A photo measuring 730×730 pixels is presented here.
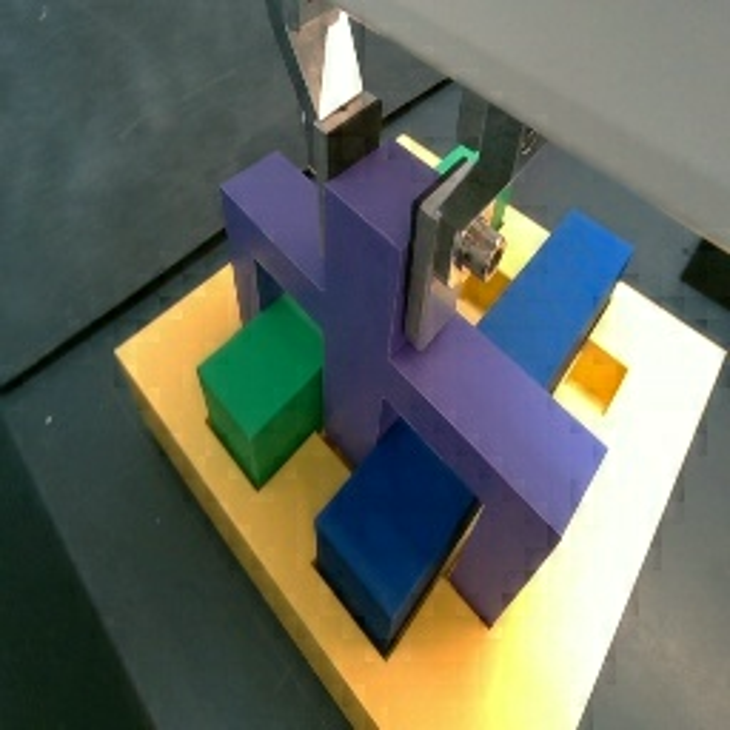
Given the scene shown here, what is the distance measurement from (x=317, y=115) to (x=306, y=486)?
0.374ft

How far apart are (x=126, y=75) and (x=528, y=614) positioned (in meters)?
0.344

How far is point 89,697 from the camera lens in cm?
17.2

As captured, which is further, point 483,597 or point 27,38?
point 27,38

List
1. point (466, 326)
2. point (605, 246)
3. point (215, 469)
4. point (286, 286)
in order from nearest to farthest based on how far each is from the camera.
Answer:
point (466, 326) → point (286, 286) → point (215, 469) → point (605, 246)

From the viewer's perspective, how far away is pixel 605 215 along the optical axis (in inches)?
15.22

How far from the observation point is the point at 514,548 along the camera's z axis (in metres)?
0.136

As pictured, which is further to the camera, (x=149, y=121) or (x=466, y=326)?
(x=149, y=121)

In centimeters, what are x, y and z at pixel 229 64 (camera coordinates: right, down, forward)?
(-9.9, -17.8, 34.6)

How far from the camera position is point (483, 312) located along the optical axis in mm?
281

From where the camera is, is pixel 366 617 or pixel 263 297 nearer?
pixel 366 617

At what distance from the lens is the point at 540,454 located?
131 mm

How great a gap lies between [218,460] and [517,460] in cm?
12.8

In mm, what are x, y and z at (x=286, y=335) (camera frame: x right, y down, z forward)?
(-30, -11, 195)

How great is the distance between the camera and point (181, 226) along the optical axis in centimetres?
32.7

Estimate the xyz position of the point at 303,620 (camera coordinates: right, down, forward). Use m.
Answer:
(-0.020, 0.071, 0.166)

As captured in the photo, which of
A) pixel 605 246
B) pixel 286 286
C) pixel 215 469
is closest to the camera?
pixel 286 286

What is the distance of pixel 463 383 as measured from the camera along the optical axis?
0.141 meters

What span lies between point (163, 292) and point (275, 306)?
0.157 meters

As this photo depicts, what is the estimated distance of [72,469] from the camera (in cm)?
25.1

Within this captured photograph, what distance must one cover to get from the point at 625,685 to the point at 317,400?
17.5 cm

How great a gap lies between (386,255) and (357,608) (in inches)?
3.94

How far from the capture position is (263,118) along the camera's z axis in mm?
363
